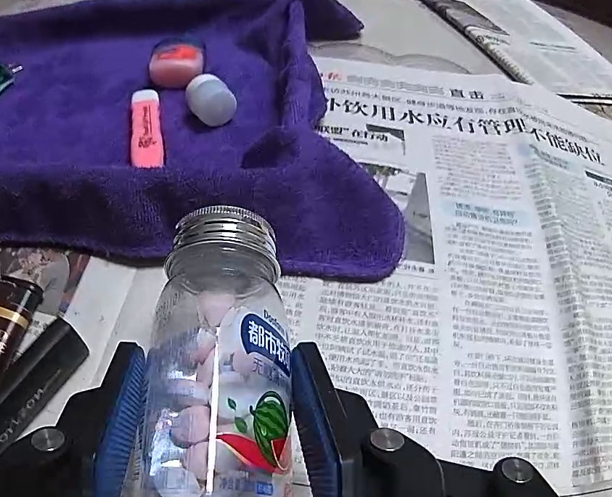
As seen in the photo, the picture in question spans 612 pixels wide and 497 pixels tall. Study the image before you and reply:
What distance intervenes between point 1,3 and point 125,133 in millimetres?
415

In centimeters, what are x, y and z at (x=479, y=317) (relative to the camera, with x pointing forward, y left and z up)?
(17.6, -7.3, -2.8)

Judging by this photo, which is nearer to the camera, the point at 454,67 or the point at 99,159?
the point at 99,159

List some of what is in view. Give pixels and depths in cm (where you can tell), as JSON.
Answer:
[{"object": "newspaper", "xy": [535, 292], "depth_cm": 18.6}, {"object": "clear candy jar", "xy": [221, 369]}]

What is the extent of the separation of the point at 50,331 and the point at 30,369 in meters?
0.016

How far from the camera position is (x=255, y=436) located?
0.087 meters

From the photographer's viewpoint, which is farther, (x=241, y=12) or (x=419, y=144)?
(x=241, y=12)

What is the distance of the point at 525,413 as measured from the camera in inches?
5.94

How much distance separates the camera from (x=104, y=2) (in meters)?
0.285

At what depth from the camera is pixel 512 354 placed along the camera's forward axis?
0.166 m

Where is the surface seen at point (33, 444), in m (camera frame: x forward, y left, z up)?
(0.063, 0.047, -0.036)

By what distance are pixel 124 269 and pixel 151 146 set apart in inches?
2.51

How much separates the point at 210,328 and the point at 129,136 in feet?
0.545

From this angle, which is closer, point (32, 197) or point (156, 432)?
point (156, 432)

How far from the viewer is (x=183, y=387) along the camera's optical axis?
0.088m

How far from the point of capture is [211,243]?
0.116 metres

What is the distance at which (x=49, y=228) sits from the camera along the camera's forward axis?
171 mm

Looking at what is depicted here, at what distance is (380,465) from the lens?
0.235 feet
